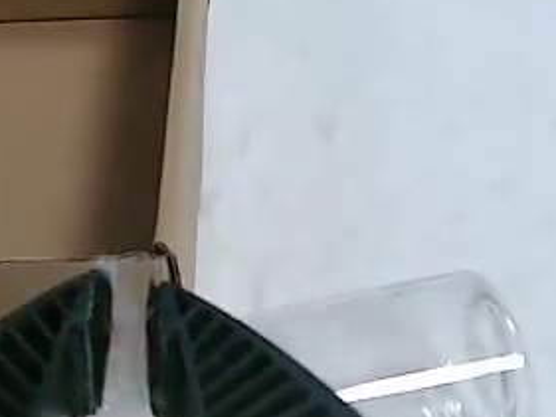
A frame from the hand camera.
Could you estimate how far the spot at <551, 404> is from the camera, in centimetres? 23.6 centimeters.
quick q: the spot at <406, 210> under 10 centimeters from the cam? No.
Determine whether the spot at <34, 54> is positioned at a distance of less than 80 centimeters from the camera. Yes.
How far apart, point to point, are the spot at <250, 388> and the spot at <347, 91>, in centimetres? 21.5 centimeters.
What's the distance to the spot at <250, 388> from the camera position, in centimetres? 11.3 centimeters.
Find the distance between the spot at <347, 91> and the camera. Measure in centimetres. 31.6 centimeters.
